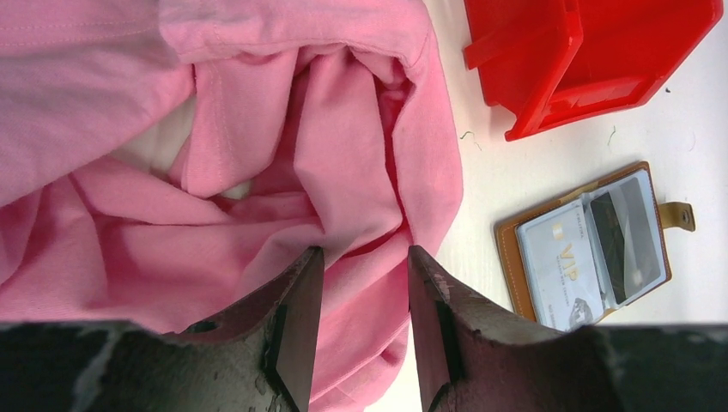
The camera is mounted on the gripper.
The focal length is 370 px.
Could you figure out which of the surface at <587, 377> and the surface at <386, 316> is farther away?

The surface at <386, 316>

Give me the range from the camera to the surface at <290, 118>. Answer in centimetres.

17.8 cm

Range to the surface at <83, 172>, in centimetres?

15.3 cm

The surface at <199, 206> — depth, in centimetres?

16.7 cm

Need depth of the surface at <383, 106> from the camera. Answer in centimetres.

17.7 cm

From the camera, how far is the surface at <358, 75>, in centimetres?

16.7 cm

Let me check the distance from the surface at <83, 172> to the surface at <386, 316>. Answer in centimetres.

14.8 cm

